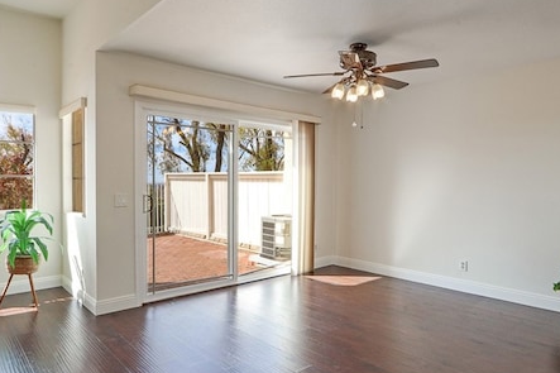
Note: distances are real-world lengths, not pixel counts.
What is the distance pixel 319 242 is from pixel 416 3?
12.1 feet

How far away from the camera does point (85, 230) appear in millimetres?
3737

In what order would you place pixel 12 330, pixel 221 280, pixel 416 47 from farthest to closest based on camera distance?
pixel 221 280 > pixel 416 47 > pixel 12 330

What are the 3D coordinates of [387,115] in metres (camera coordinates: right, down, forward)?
(1.45, -0.97, 5.35)

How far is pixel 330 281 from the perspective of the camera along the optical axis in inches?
196

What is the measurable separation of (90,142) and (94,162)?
215 millimetres

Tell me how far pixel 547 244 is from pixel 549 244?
0.03 ft

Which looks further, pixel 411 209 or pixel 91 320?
pixel 411 209

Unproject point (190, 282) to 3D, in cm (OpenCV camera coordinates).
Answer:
(-106, 112, 434)

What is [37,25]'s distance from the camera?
3.84 m

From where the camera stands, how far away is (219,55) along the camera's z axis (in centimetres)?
373

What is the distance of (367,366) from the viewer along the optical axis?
2.68 m

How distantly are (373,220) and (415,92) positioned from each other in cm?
180

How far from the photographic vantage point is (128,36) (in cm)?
314

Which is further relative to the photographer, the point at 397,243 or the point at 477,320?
the point at 397,243

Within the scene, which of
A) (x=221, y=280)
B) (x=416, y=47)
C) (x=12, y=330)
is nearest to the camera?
(x=12, y=330)

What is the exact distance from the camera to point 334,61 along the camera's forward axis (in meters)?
3.99

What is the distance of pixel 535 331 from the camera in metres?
3.44

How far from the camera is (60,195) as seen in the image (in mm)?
4304

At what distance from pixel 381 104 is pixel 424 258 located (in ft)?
7.04

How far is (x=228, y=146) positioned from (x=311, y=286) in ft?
6.59

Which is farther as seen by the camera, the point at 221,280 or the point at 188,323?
the point at 221,280

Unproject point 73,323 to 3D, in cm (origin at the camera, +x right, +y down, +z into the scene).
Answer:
(-185, 122, 325)
